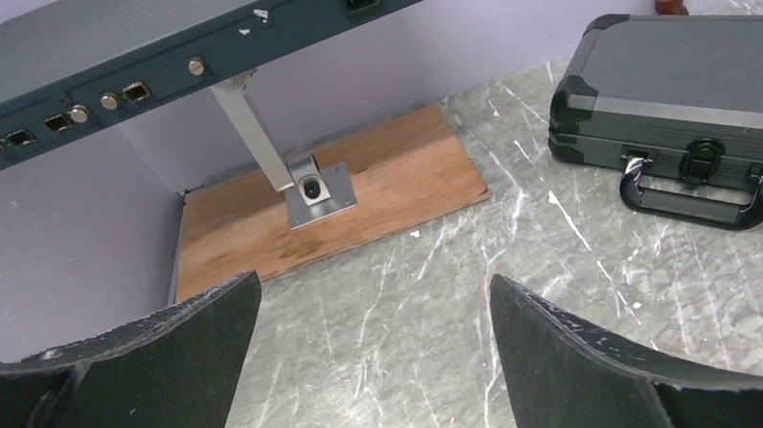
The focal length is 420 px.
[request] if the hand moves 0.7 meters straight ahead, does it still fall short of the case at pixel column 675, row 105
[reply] No
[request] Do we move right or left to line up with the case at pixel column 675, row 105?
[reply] For the case at pixel column 675, row 105, it's right.
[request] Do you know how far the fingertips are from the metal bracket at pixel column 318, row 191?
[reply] The metal bracket at pixel column 318, row 191 is 428 millimeters away.
